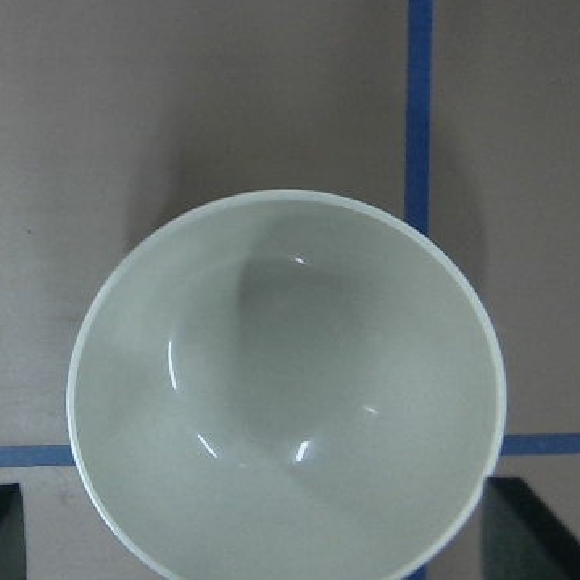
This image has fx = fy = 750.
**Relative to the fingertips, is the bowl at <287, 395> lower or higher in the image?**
higher

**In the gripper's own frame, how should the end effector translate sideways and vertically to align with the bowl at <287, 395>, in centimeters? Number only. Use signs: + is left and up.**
(-3.0, -3.6)

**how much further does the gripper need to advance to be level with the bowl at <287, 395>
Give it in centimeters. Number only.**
16.8

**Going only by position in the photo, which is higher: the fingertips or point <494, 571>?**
the fingertips

